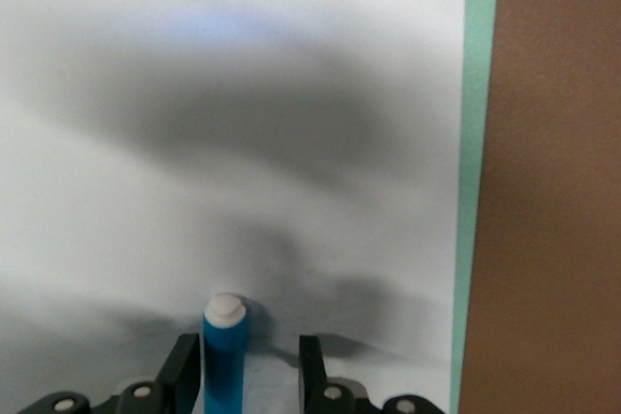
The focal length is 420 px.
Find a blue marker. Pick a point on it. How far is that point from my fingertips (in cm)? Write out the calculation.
Where the fingertips would meet: pixel (251, 360), depth ≈ 16.4 cm
Blue marker: pixel (224, 381), depth ≈ 15.6 cm
Ahead = object depth − fingertip depth = 15.6 − 16.4 = -0.8 cm
Right of the fingertips ≈ -1.0 cm
Down from the fingertips ≈ 0.5 cm
Distance = √(ahead² + right² + down²) = √((-0.8)² + (-1.0)² + 0.5²) = 1.4 cm
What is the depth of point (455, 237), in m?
0.147
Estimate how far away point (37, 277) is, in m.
0.158
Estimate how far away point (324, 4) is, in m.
0.122
